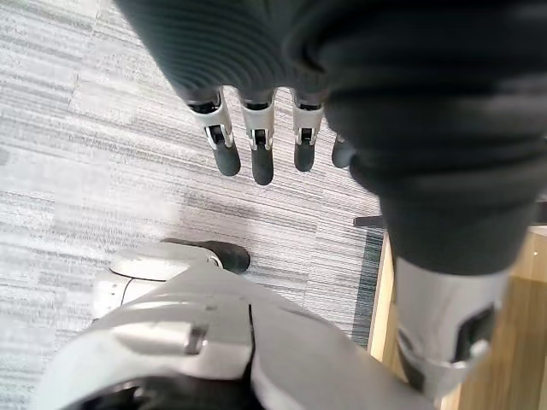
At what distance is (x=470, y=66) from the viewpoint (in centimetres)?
4.5

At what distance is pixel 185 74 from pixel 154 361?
3.41 inches

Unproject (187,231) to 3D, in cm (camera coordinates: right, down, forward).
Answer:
(-18.8, 3.9, 52.2)

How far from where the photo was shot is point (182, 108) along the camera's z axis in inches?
20.79

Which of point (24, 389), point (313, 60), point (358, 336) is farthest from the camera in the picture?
point (358, 336)

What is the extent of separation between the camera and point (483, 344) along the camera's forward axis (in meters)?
0.067

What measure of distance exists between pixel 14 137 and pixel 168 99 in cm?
26.6

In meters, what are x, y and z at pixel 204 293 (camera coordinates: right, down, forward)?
(-0.033, 0.035, 0.111)

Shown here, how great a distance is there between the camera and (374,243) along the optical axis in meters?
0.651

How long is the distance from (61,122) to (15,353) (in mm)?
405

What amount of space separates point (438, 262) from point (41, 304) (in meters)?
0.608

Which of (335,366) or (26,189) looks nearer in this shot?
(335,366)

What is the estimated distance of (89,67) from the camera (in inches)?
18.86

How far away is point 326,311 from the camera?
603 mm

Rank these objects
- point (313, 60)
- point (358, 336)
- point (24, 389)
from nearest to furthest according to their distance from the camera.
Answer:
1. point (313, 60)
2. point (24, 389)
3. point (358, 336)

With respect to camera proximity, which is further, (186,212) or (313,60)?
(186,212)

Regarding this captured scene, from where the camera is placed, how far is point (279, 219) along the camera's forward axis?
58.1cm

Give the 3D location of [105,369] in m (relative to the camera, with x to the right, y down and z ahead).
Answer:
(-0.046, 0.041, 0.068)

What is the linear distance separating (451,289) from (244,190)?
51.5 centimetres

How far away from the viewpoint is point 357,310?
2.059 ft

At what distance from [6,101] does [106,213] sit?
0.250m

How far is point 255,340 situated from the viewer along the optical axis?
77 mm
